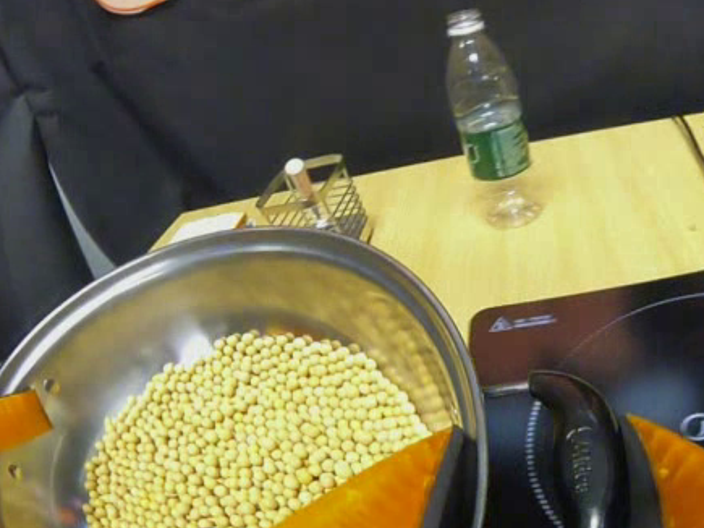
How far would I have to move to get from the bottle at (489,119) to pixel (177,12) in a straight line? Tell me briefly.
The bottle at (489,119) and pixel (177,12) sit about 54.5 cm from each other.
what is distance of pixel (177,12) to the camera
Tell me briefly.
Pixel (177,12) sits 67.1 cm from the camera.
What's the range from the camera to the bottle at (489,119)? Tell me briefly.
Along the camera's viewing axis, the bottle at (489,119) is 43.6 cm out.
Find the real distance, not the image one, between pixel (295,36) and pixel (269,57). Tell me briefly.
Pixel (269,57) lies at a distance from pixel (295,36) of about 5.4 cm.
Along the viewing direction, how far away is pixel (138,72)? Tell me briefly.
In this image, the depth of pixel (138,72) is roughly 74.9 cm.
